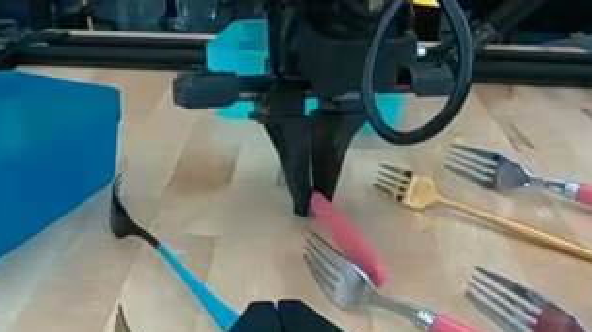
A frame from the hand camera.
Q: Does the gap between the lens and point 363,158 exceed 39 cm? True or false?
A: true
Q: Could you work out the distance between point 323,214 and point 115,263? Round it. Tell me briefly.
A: Roughly 14 cm.
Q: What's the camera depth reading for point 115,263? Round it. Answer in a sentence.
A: It's roughly 37 cm from the lens.
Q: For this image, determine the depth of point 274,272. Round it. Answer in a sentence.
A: It's 38 cm away.
